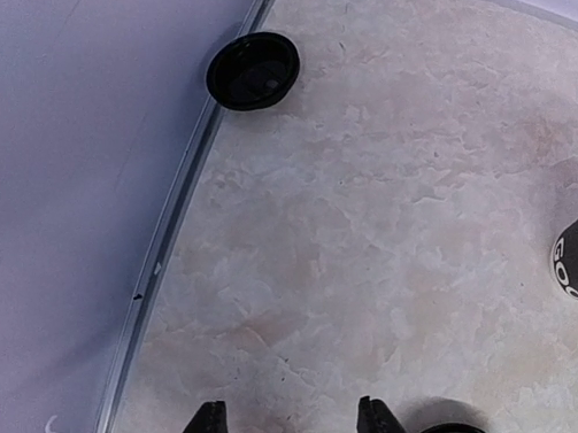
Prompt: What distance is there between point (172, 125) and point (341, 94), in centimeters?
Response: Roughly 16.2cm.

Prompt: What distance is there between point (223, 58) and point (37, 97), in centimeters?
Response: Roughly 20.3cm.

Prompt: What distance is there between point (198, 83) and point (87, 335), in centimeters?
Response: Roughly 26.7cm.

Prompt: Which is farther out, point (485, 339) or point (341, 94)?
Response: Point (341, 94).

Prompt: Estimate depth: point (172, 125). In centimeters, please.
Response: Roughly 37.3cm.

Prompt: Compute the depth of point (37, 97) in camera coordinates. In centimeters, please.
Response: Roughly 20.9cm.

